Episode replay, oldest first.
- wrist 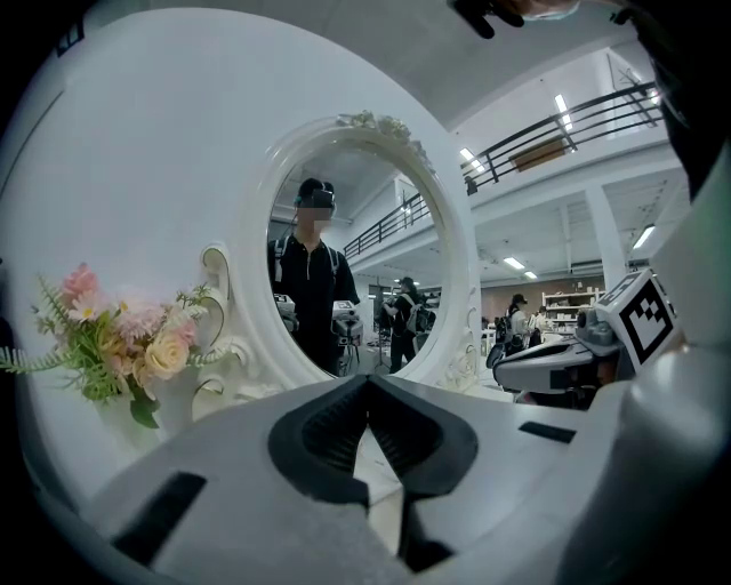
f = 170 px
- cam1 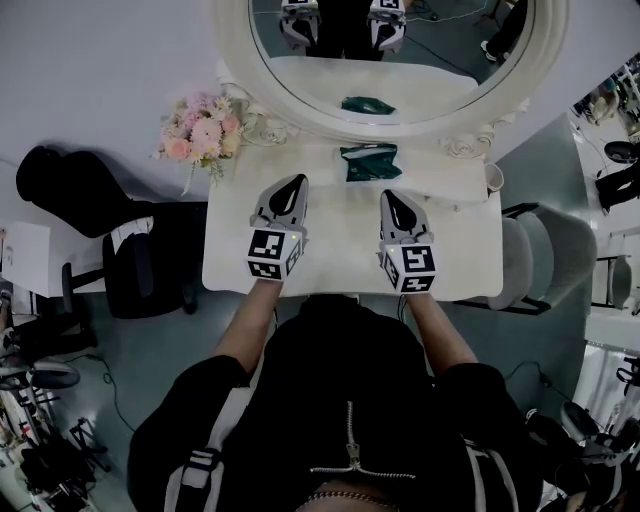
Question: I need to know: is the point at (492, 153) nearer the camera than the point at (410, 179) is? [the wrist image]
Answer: no

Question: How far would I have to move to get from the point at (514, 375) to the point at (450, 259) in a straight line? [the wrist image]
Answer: 39.7 cm

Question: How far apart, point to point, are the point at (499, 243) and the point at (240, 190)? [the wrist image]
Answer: 453.3 cm

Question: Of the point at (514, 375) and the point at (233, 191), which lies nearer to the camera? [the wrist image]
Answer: the point at (514, 375)

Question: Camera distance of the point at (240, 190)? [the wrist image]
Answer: 20.3 cm

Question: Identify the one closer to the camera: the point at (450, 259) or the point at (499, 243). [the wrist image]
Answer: the point at (450, 259)

